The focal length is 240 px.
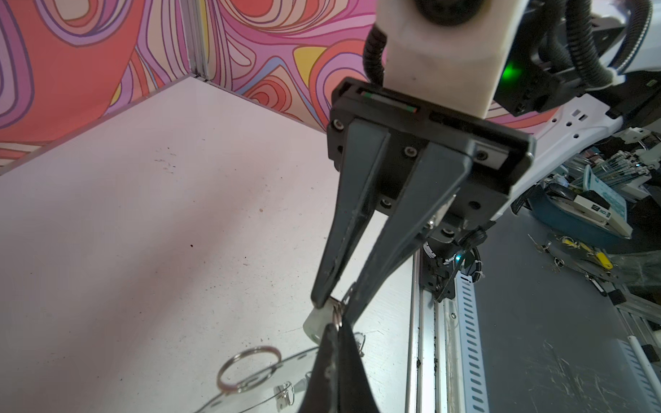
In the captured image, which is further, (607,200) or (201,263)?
(607,200)

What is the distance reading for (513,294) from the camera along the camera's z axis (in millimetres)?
508

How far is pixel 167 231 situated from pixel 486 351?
22.82 inches

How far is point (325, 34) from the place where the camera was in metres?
0.596

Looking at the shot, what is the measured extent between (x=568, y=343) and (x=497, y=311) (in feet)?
0.489

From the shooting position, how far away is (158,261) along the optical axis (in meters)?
0.382

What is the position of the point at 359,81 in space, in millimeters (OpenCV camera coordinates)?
(16, -63, 128)

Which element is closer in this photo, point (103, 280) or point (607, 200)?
point (103, 280)

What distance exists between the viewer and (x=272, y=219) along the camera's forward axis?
0.478 meters

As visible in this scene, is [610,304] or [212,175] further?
[610,304]

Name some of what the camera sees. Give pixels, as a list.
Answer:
- larger split ring [249, 367]
- small ring [338, 314]

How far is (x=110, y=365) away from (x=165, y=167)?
1.060 feet

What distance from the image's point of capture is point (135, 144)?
20.00 inches

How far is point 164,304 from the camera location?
0.349m

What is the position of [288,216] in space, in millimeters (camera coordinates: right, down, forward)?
(-84, 17, 491)

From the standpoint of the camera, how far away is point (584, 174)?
0.668 m

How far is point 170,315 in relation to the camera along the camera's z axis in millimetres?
343

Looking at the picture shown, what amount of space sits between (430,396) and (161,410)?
0.352 m
